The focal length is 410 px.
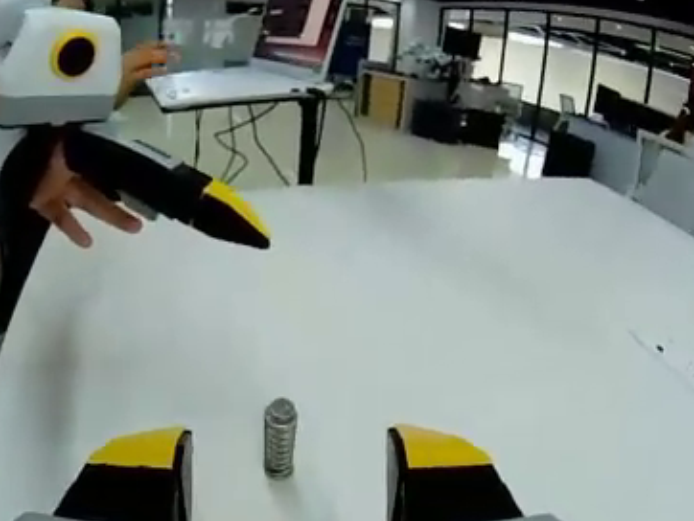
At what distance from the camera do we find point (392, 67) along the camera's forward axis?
548.6 cm

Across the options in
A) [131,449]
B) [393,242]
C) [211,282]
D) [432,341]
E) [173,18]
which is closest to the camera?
[131,449]

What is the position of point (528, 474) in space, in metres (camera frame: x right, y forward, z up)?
(0.120, 0.213, -0.131)

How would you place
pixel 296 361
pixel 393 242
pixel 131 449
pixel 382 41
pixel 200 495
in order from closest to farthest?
pixel 131 449, pixel 200 495, pixel 296 361, pixel 393 242, pixel 382 41

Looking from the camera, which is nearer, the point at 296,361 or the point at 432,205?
the point at 296,361

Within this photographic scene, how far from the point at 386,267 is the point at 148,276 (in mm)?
241

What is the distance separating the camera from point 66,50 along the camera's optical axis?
0.15 meters

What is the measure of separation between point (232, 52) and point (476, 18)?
3.81 m

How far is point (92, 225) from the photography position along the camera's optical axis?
44.0cm

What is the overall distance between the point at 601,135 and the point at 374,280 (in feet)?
15.76

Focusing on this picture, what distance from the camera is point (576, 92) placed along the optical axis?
4812 mm

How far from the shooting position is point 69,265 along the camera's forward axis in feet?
1.15

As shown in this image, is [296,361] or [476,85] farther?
[476,85]

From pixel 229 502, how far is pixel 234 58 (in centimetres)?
595.3

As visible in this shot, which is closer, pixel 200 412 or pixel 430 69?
pixel 200 412

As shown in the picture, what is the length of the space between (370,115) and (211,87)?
5.20 meters

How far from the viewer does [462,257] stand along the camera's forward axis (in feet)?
1.53

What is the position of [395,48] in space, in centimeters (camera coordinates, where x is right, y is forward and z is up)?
(87.6, 574.8, 327.9)

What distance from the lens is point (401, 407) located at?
25.8cm

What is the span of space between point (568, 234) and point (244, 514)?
60.8 centimetres

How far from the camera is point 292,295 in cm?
35.9

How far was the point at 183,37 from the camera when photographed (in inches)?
191.78

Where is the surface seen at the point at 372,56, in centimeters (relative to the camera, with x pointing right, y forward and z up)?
(49.4, 566.6, 308.8)
